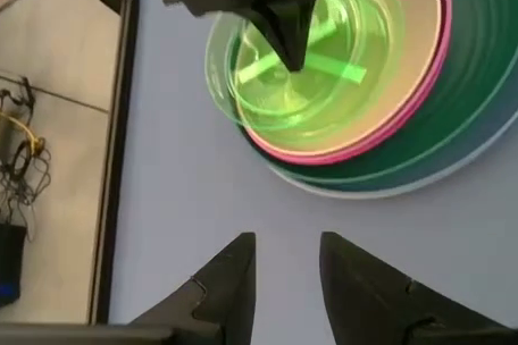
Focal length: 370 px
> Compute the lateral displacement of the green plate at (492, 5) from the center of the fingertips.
Right by 15.5 centimetres
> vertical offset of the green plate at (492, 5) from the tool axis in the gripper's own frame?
Up by 9.1 centimetres
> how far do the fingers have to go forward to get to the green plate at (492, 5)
Approx. 18.7 centimetres
